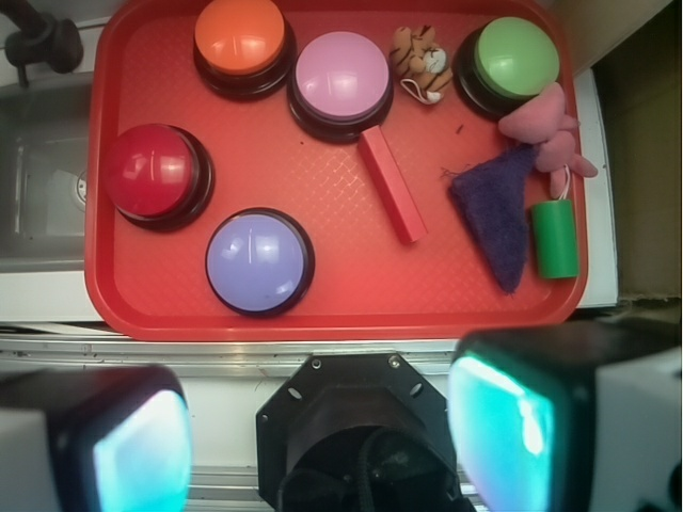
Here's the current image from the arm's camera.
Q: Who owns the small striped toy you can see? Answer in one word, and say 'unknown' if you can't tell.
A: Unknown
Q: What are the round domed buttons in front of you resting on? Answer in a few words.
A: A red tray
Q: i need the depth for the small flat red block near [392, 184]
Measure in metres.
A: 0.260 metres
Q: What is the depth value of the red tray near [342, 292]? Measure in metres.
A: 0.287 metres
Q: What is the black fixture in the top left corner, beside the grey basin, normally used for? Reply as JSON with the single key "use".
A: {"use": "dispensing water"}
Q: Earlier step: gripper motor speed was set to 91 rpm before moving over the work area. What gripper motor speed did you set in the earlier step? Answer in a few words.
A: 91 rpm
